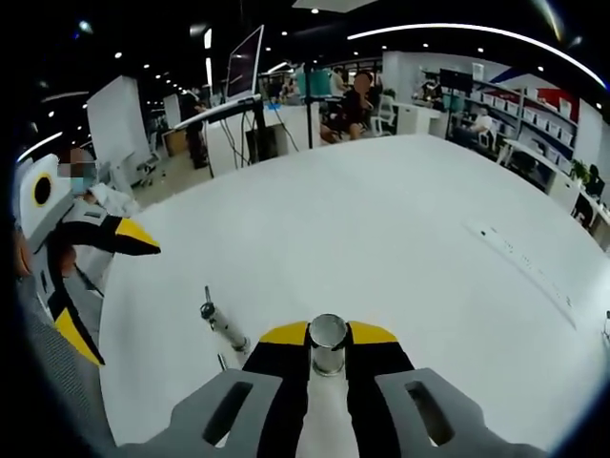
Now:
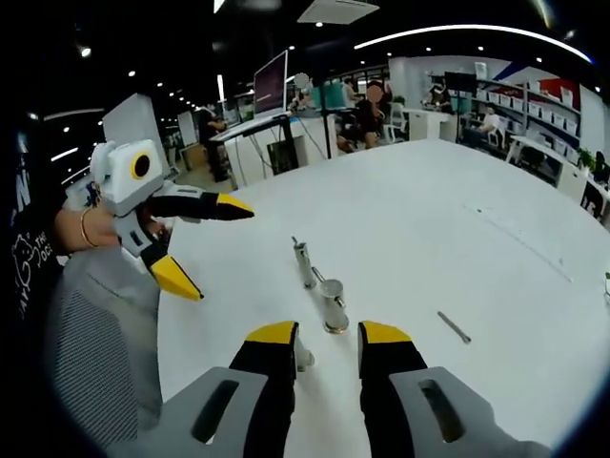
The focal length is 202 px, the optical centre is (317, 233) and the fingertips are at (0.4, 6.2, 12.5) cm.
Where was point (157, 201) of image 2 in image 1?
[66, 228]
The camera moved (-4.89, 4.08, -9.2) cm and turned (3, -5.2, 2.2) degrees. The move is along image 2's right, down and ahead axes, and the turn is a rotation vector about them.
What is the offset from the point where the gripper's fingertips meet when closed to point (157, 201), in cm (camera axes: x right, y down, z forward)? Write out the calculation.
Same point in image 1: (66, 228)
Lens distortion: too large to triangulate
Depth by eye ≈ 17.7 cm
Right of the camera ≈ -18.5 cm
Down from the camera ≈ -3.6 cm
From the fingertips = (right, down, depth) - fingertips = (-18.5, -3.6, 17.7) - (0.4, 6.2, 12.5) = (-18.9, -9.8, 5.2) cm
Between the fingers? no
